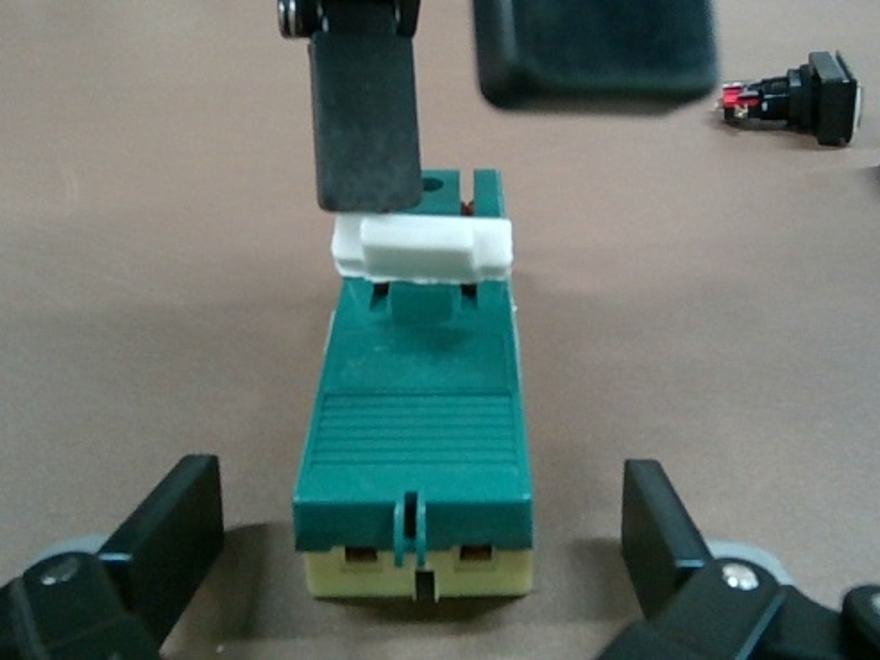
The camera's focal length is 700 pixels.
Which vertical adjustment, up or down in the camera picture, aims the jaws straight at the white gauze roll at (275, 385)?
I'd need a view that shows the white gauze roll, and this one doesn't.
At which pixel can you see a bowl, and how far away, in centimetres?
I don't see any bowl in this image.
